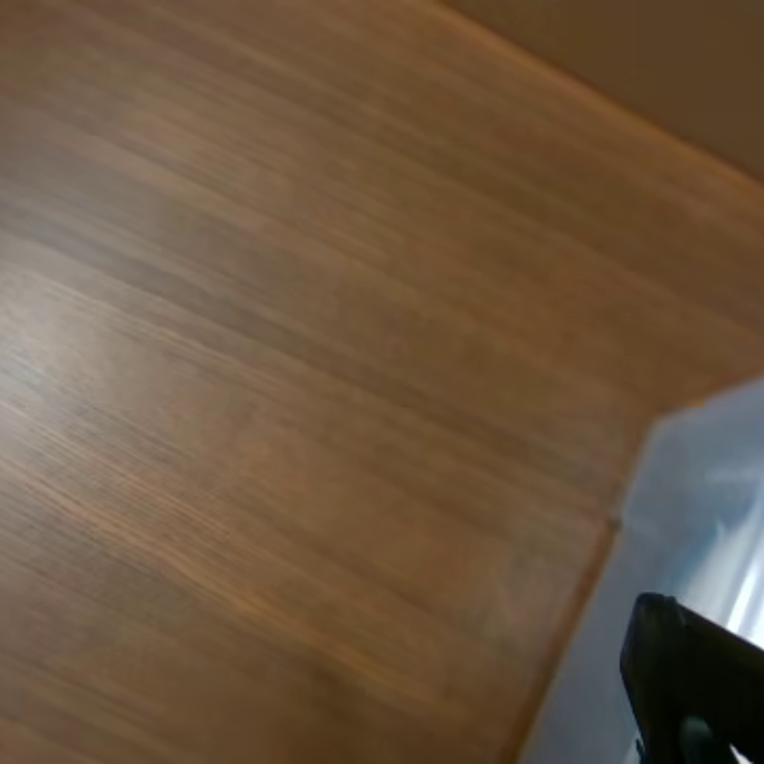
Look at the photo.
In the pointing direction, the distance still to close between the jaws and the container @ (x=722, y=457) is 18.9 cm.
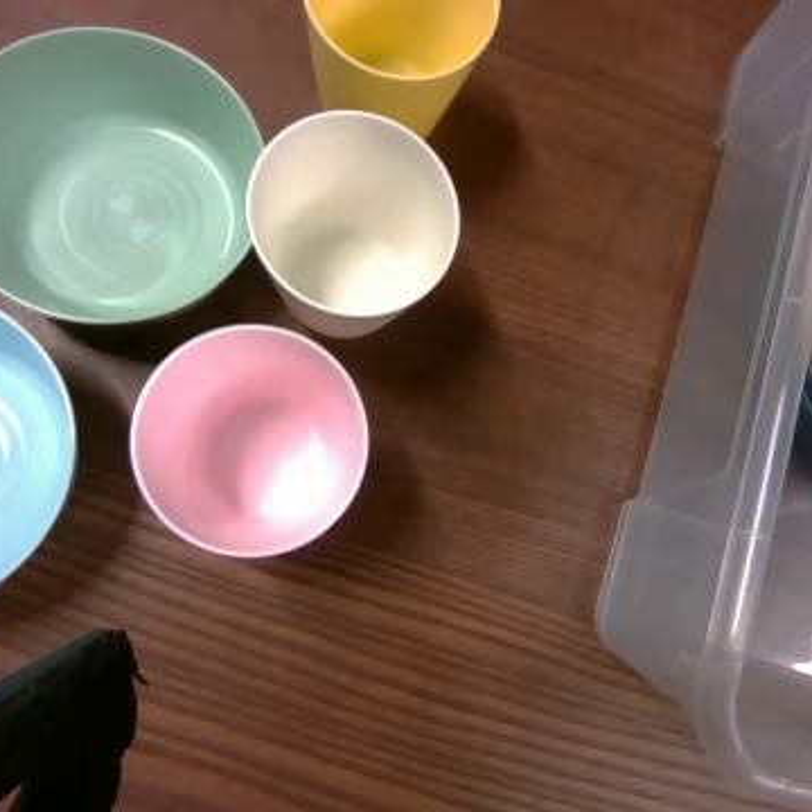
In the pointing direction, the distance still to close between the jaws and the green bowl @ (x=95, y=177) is 26.1 cm.
